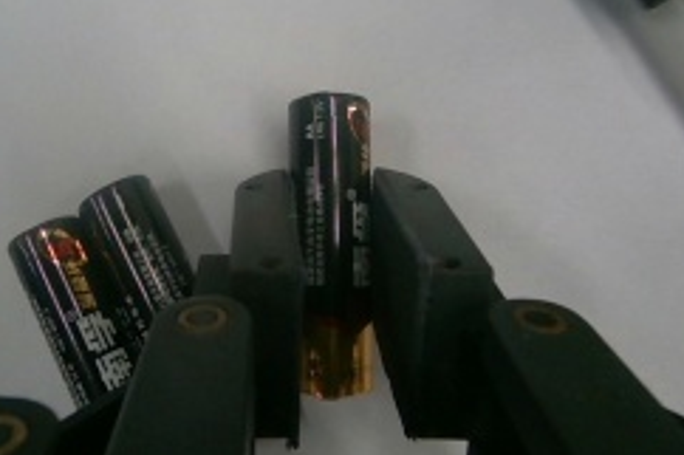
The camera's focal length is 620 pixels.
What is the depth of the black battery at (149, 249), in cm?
10.2
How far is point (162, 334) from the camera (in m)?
0.07
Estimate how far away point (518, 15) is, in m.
0.12
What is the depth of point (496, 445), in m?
0.07
